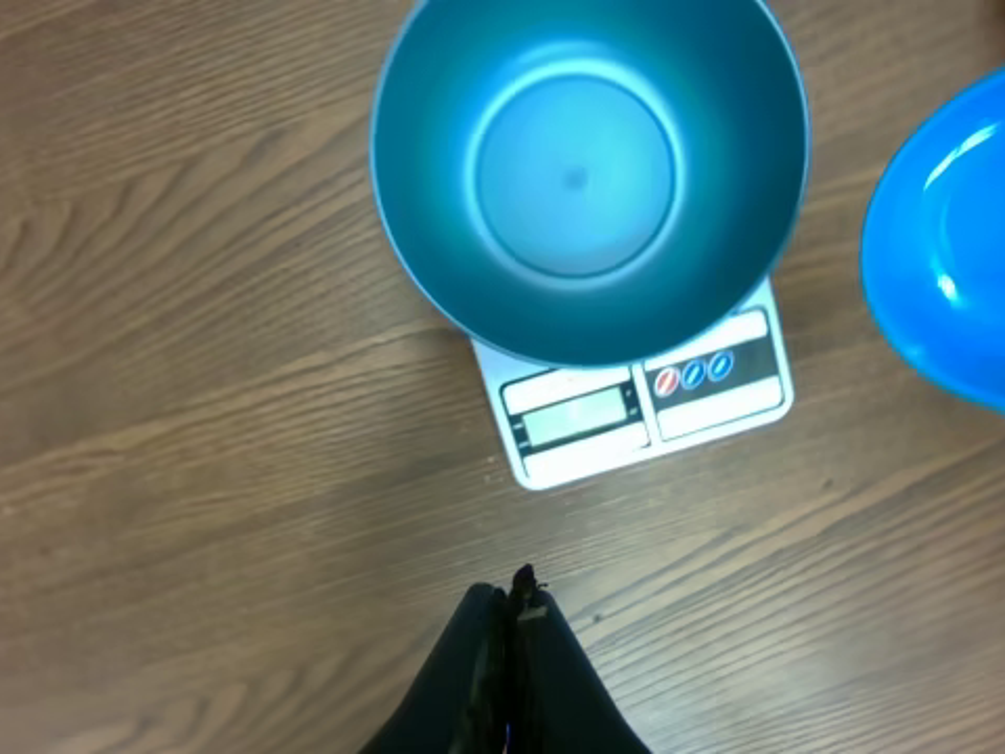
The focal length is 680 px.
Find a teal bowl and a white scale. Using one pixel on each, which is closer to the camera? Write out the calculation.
Teal bowl: at (591, 122), depth: about 31.7 cm
White scale: at (587, 419), depth: about 35.4 cm
Depths: 31.7 < 35.4
Answer: teal bowl
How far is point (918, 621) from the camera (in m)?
0.386
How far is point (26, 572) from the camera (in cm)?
38.2
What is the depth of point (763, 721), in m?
0.393
